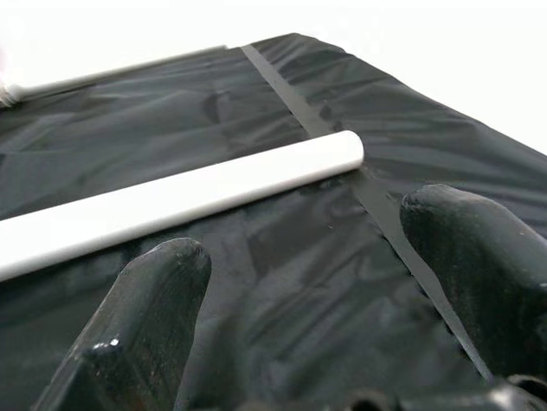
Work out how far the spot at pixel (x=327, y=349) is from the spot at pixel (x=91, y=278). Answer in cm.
11.4 cm
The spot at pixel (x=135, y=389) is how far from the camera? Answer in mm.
61 mm
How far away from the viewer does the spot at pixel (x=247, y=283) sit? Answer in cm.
16.7 cm
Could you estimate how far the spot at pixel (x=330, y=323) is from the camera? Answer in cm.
14.7 cm
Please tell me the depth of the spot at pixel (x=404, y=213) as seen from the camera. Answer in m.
0.104 m
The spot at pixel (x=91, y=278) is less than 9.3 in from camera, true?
yes
